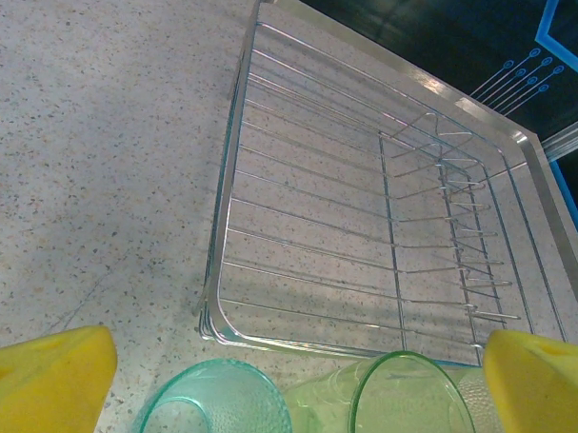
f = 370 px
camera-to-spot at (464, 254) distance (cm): 49.7
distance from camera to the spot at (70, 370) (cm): 7.8
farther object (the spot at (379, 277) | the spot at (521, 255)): spot at (521, 255)
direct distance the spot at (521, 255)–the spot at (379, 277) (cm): 31.2
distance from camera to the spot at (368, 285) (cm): 38.9
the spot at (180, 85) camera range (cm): 38.0
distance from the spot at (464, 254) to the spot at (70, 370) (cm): 50.5
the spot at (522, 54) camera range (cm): 65.1
